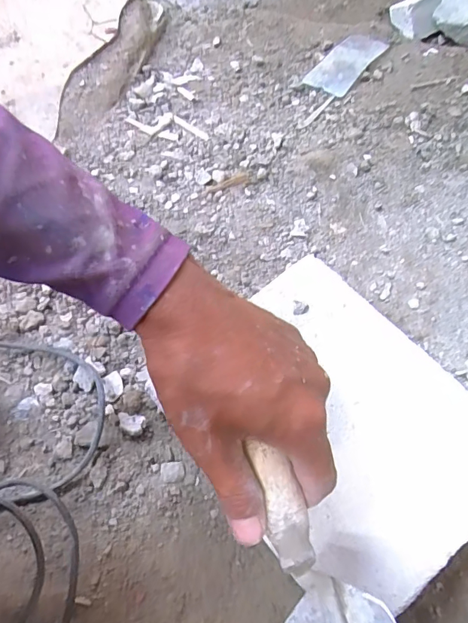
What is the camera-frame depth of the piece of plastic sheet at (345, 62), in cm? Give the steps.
Edge pixels: (302, 82), (388, 45)
Real span across the view ≈ 13.6 cm
Span in the image = sqrt((388 - 302)^2 + (82 - 45)^2) = 94 px
Focal length ≈ 450 px
Depth = focal length * real span / span in the image = 450 * 13.6 / 94 = 65.1 cm
